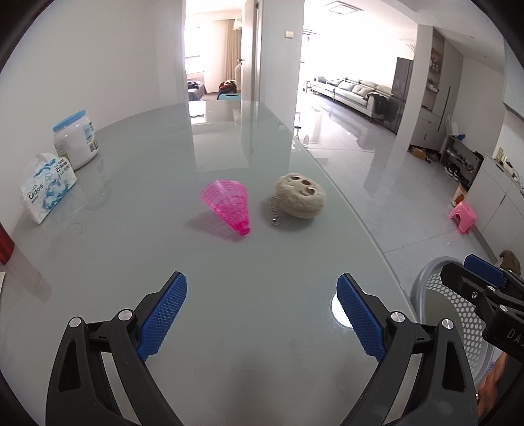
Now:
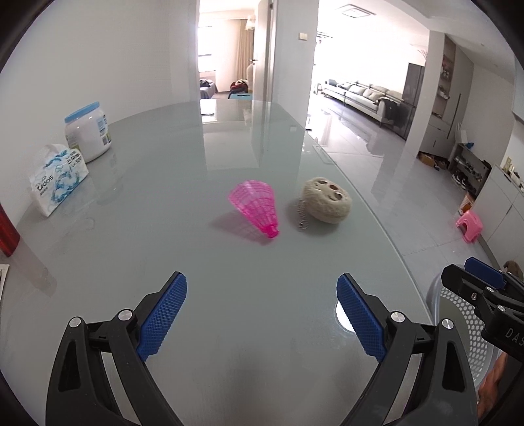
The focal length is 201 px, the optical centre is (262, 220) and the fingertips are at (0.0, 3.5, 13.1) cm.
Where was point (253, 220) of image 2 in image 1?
[226, 219]
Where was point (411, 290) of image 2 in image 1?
[391, 283]
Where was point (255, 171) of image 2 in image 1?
[245, 171]
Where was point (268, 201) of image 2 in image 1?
[239, 199]
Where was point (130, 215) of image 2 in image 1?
[116, 218]
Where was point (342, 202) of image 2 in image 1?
[314, 196]
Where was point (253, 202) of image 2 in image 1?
[223, 201]
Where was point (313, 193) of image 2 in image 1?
[284, 189]
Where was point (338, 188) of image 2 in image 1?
[311, 183]
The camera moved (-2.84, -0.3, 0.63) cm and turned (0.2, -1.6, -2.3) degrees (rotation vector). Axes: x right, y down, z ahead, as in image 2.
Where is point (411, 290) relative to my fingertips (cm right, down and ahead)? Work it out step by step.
In image 1: (391, 283)
Lens distortion: too large to triangulate
Depth by eye ≈ 19.4 cm
Right of the camera ≈ 19.2 cm
Down from the camera ≈ 9.0 cm
Offset = (right, down, depth) - fingertips = (19.2, 9.0, 19.4) - (0.0, 3.5, 13.1) = (19.2, 5.5, 6.3) cm
If I closed now, would that point be between the fingertips? no
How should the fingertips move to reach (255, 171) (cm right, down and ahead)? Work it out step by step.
In image 1: (245, 171)
Lens distortion: small
Without the rotation = (245, 171) rotated by (-0.2, 1.6, 2.3) degrees = (253, 171)
Shift in x = 253 - 255 = -2 px, too small to triangulate
Depth by eye ≈ 36.1 cm
Right of the camera = (x - centre x) · depth / focal length = (255 - 262) · 36.1 / 201 = -1.3 cm
Down from the camera = (y - centre y) · depth / focal length = (171 - 220) · 36.1 / 201 = -8.8 cm
Offset = (right, down, depth) - fingertips = (-1.3, -8.8, 36.1) - (0.0, 3.5, 13.1) = (-1.3, -12.3, 23.0) cm
If I closed now, would that point be between the fingertips? no
